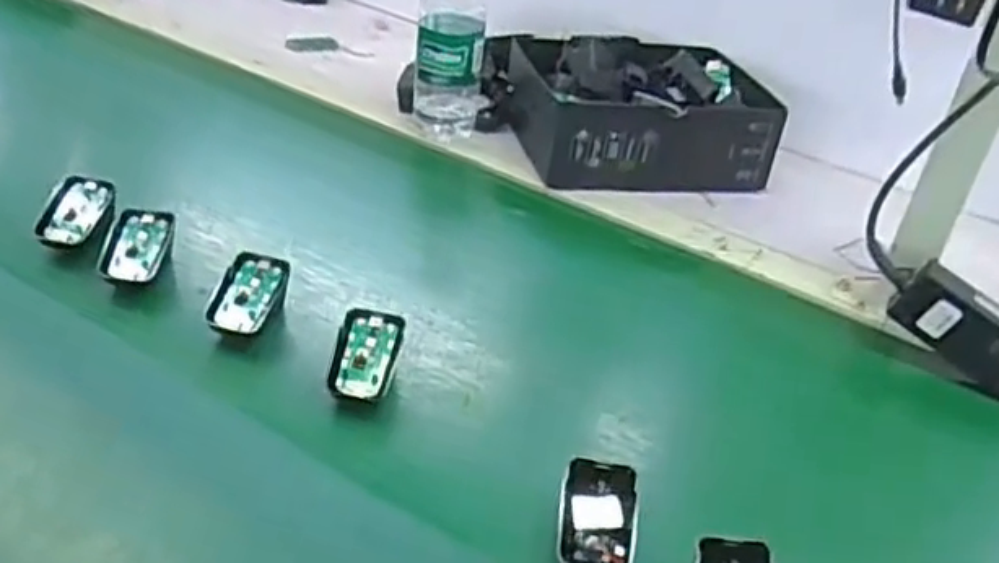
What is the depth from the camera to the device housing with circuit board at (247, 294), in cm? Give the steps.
Edges: (257, 253), (234, 335)
Real size across the view ≈ 6.3 cm
Apparent size = sqrt((257 - 234)^2 + (335 - 253)^2) = 85 px
Focal length ≈ 920 px
Depth = focal length * real size / apparent size = 920 * 6.3 / 85 = 68.2 cm
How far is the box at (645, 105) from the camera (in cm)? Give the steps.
Edges: (507, 110), (786, 117)
Real size across the view ≈ 29.3 cm
Apparent size = sqrt((786 - 507)^2 + (117 - 110)^2) = 279 px
Depth = focal length * real size / apparent size = 920 * 29.3 / 279 = 96.6 cm
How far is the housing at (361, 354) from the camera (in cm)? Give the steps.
Edges: (377, 310), (355, 399)
Real size across the view ≈ 6.3 cm
Apparent size = sqrt((377 - 355)^2 + (399 - 310)^2) = 92 px
Depth = focal length * real size / apparent size = 920 * 6.3 / 92 = 63.0 cm
